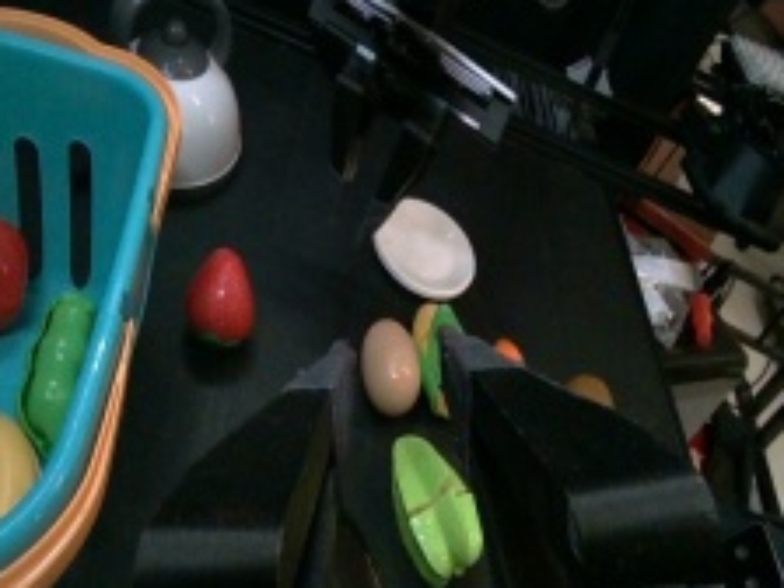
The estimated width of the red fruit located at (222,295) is 4 cm.
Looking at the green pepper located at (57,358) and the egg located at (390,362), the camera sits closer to the green pepper.
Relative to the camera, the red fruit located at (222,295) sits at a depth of 36 cm.
